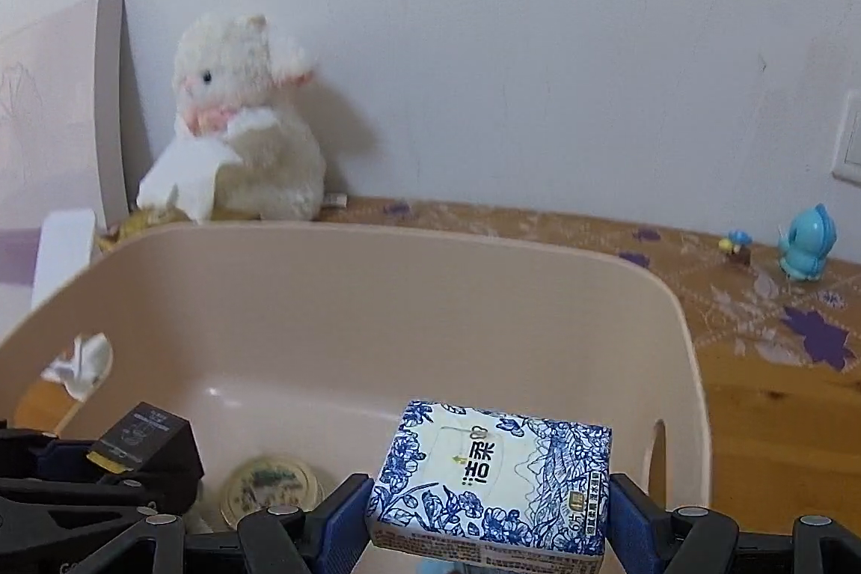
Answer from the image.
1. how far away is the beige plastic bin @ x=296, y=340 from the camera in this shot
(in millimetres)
Roughly 305 millimetres from the viewpoint.
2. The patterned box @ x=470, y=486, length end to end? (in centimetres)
5.5 centimetres or so.
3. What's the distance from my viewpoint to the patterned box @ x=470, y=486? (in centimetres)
Estimated at 13.1 centimetres.
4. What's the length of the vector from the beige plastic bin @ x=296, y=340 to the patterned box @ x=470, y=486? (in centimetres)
20.7 centimetres
